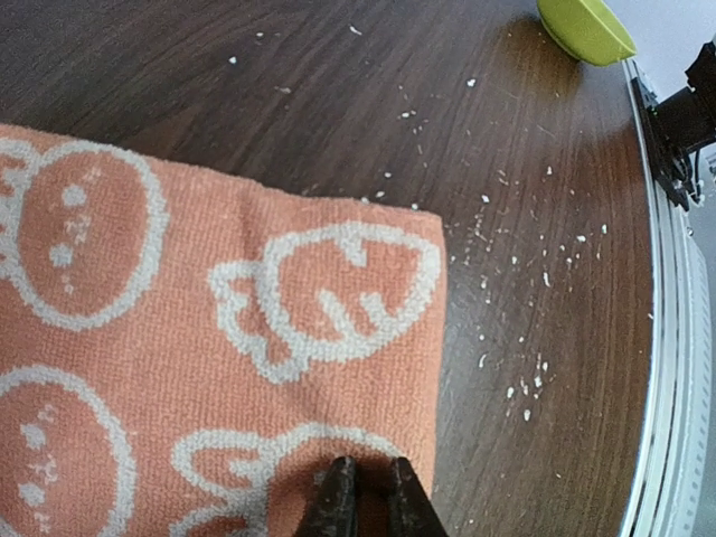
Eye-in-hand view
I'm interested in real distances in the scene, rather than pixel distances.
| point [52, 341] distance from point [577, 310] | 20.4 centimeters |
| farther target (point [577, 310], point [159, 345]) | point [577, 310] |
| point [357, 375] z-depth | 9.3 centimeters |
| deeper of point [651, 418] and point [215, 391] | point [651, 418] |
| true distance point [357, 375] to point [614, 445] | 15.6 centimeters |
